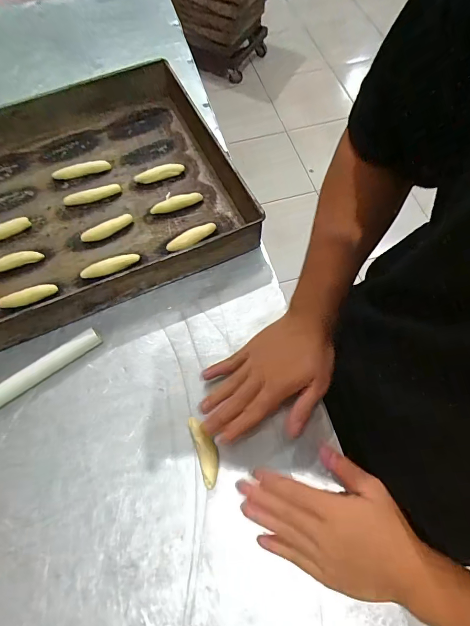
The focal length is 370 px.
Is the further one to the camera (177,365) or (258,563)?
(177,365)

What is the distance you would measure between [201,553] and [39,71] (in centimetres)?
80.5

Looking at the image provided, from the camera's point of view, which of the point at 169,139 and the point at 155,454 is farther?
the point at 169,139

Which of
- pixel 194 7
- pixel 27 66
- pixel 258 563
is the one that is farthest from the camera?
pixel 194 7

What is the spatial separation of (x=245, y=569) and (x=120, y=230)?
1.392 feet

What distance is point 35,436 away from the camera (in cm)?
40.3

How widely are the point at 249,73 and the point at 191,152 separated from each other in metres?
1.832

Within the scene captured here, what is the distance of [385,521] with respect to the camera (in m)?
0.322

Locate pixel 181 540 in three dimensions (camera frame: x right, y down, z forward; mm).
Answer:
(-52, 221, 359)

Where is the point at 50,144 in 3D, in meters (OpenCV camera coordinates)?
(-0.291, -0.265, 0.583)

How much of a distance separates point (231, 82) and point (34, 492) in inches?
80.87

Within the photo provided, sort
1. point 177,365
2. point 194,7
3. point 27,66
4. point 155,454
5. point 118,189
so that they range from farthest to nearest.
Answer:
point 194,7
point 27,66
point 118,189
point 177,365
point 155,454

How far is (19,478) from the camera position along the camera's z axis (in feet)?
1.263

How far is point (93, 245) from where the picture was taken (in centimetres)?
50.4

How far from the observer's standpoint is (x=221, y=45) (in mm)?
1852

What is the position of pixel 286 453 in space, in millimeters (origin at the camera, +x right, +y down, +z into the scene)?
(54, 147, 388)

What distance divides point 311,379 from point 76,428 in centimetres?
25.9

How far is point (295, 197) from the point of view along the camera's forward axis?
1566mm

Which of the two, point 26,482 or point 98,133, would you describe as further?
point 98,133

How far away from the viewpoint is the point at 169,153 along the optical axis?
1.878 feet

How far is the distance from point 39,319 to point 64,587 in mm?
269

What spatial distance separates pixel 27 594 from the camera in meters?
0.342

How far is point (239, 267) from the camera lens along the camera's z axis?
49.3 cm
